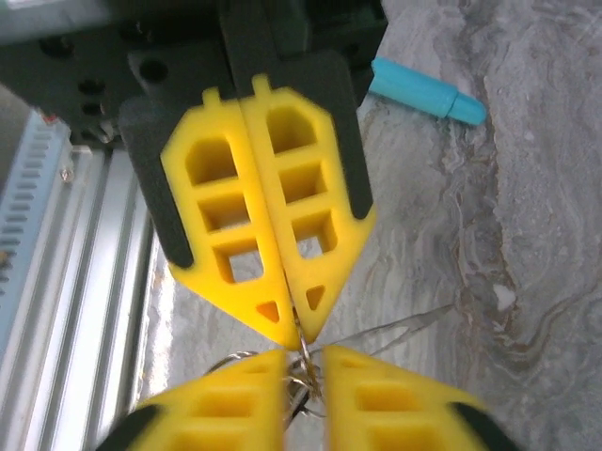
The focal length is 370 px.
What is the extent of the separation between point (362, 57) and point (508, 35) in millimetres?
428

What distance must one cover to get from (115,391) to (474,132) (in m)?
0.394

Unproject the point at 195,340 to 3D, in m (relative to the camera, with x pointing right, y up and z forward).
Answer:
(-0.082, -0.088, 0.280)

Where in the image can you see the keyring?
[306, 366]

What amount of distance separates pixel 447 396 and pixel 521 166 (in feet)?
1.175

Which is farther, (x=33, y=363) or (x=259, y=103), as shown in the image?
(x=33, y=363)

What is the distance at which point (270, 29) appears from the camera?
0.264 feet

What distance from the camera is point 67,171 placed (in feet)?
1.101

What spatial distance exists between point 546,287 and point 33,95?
0.359m

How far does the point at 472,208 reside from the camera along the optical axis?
0.336 meters

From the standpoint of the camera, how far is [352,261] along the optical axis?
0.092 meters

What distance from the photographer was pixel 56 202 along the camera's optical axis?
12.75 inches

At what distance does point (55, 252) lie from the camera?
30.5 centimetres

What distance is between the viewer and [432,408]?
0.203 feet

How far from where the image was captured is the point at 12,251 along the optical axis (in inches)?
11.96

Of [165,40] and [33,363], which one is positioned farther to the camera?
[33,363]

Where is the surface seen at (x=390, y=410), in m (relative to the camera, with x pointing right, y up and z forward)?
(0.018, -0.037, 0.073)

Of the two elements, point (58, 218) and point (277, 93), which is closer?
point (277, 93)
